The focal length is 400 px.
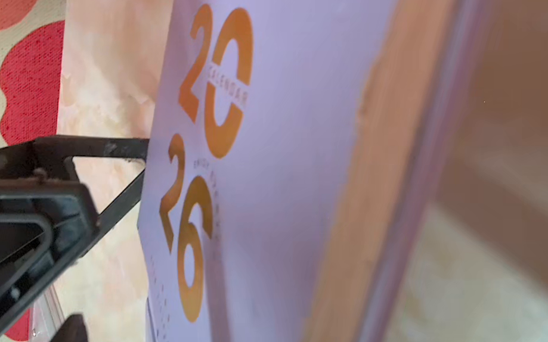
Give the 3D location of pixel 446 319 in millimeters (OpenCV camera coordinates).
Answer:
(43, 36, 127)

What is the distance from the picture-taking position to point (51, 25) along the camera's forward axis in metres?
0.359

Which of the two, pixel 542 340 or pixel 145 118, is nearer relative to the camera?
pixel 542 340

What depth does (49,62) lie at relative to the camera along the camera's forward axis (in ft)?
1.242

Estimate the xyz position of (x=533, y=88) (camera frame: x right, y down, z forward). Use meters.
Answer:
(0.054, -0.018, 0.101)

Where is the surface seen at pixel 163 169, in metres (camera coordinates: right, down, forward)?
(-0.052, -0.001, 0.182)

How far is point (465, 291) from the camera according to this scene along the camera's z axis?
122 millimetres

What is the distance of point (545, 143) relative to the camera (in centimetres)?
10.3

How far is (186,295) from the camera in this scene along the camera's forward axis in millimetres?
137

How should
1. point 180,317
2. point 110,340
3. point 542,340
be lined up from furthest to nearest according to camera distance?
1. point 110,340
2. point 180,317
3. point 542,340

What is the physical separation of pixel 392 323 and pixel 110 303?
0.242 meters

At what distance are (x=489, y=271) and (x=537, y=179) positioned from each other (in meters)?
0.025

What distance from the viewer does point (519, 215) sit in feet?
0.361

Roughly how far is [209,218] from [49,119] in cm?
38.1

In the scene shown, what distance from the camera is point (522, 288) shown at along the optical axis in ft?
0.373

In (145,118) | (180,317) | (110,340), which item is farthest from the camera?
(110,340)

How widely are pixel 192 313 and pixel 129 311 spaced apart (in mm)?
183

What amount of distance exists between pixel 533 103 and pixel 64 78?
34.1 centimetres

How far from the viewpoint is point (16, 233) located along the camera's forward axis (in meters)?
0.120

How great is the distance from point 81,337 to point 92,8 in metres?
0.248

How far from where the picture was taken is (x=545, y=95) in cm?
10.0

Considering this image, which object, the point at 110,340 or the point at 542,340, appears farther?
the point at 110,340

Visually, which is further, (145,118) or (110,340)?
(110,340)
